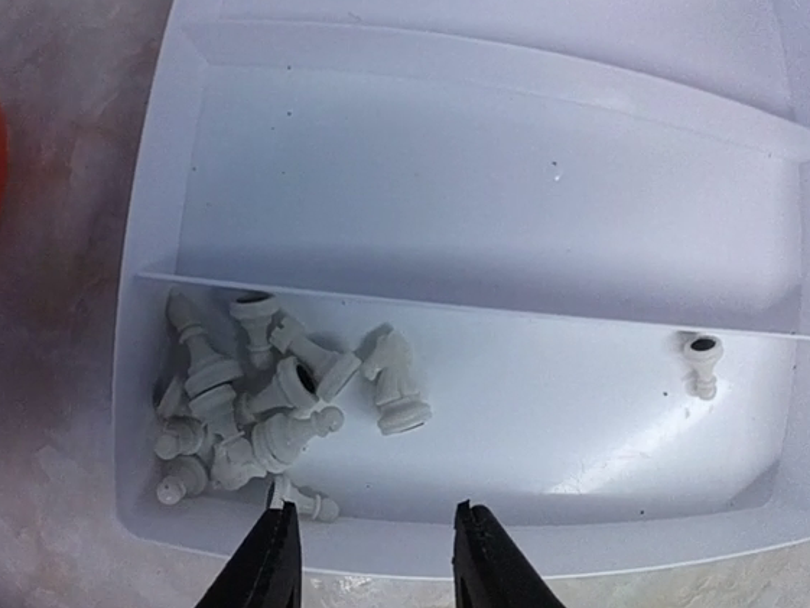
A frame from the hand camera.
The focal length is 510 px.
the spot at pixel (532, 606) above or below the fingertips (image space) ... Below
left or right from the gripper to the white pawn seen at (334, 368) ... Left
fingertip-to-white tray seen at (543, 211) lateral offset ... Right by 6.0 centimeters
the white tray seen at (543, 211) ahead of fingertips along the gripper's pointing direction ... 10.0 centimeters
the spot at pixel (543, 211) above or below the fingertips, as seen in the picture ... Above
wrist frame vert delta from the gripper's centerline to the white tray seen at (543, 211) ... Up by 3.3 centimeters
